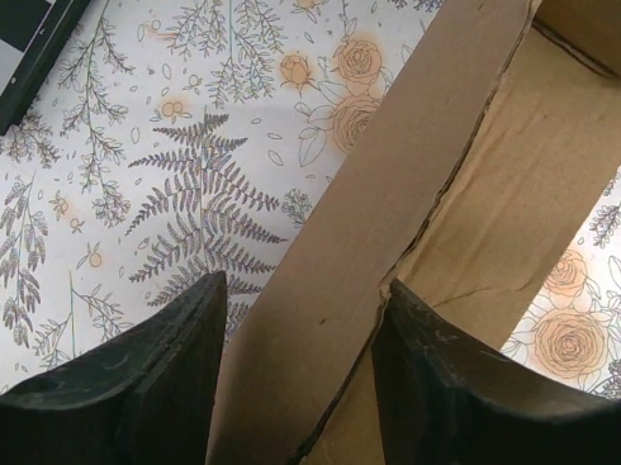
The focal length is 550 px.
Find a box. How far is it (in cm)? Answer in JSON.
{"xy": [520, 105], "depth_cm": 13.4}
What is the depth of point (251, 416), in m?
0.117
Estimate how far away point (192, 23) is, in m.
0.345
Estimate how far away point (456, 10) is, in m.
0.132
